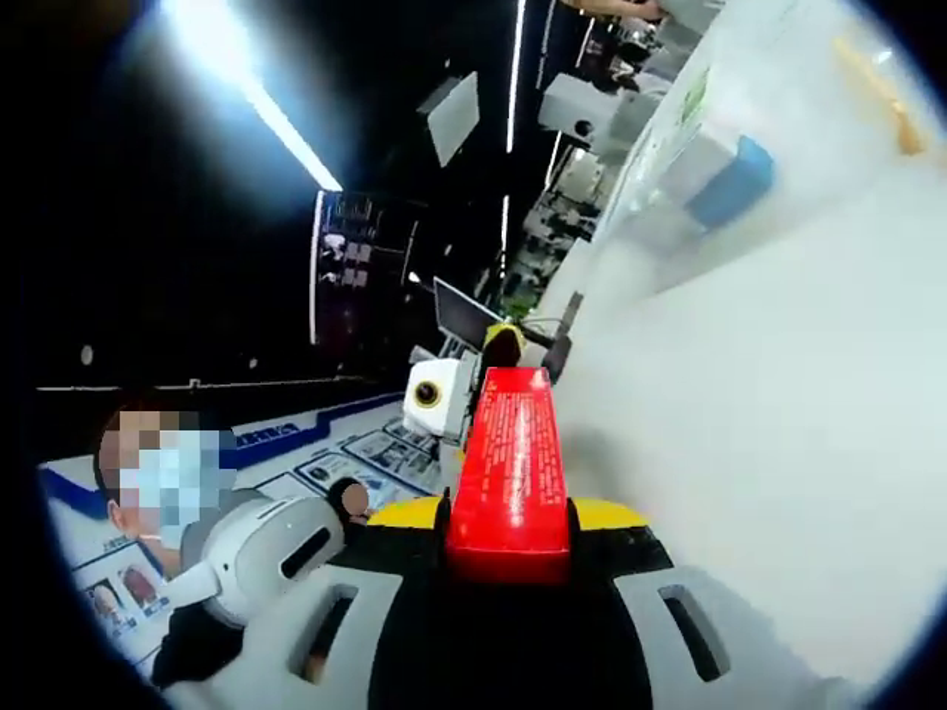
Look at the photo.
Input: Locate the long red medicine box and estimate the distance from the camera (inches). Format: JSON
Output: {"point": [508, 472], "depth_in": 4.6}
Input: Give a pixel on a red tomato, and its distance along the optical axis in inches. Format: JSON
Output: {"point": null, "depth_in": null}
Input: Locate the blue-and-white box with one point. Format: JSON
Output: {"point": [716, 172]}
